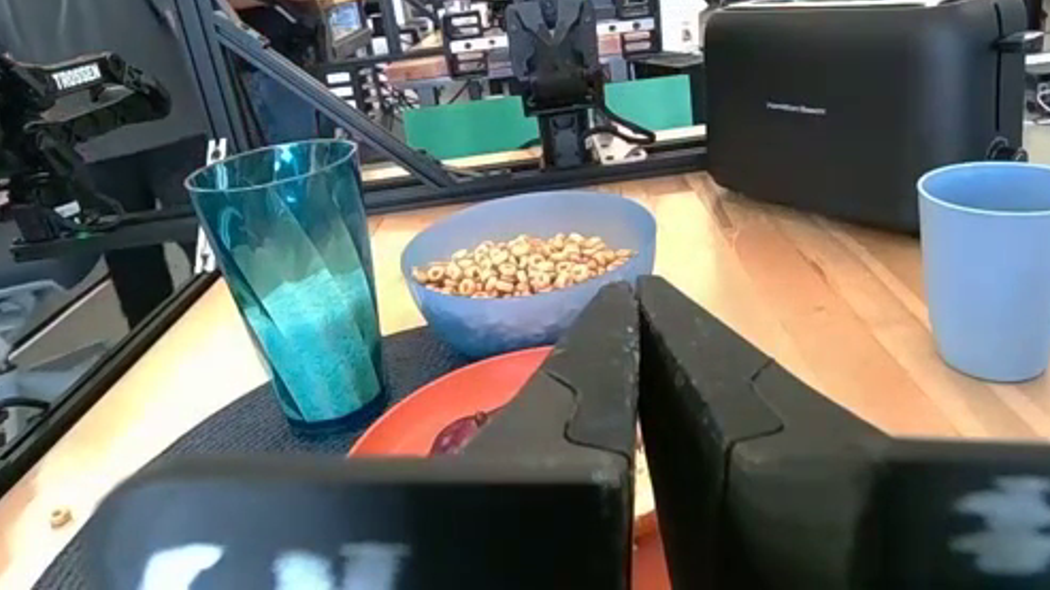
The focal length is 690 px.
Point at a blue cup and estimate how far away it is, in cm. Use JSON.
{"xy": [1029, 246], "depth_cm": 32.6}
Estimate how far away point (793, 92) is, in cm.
57.1
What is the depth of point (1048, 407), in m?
0.345
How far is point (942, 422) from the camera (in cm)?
34.6
